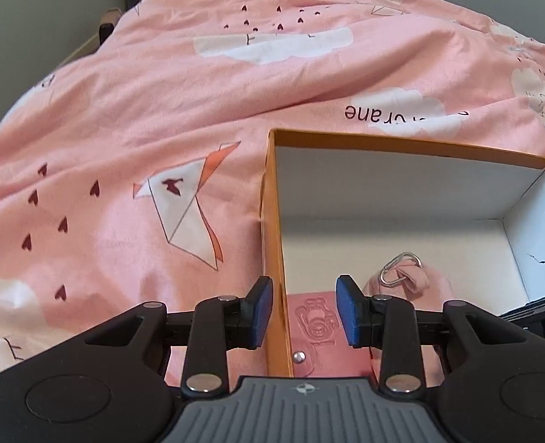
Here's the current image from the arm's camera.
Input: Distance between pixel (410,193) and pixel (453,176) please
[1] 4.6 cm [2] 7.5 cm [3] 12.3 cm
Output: [1] 4.6 cm
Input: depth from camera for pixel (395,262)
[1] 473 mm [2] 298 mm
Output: [2] 298 mm
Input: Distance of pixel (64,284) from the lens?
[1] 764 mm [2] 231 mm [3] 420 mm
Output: [2] 231 mm
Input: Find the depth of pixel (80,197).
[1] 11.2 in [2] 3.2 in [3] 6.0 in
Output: [1] 11.2 in
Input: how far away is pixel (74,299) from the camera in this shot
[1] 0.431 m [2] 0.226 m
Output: [2] 0.226 m
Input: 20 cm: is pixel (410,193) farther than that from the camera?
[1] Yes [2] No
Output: [1] Yes
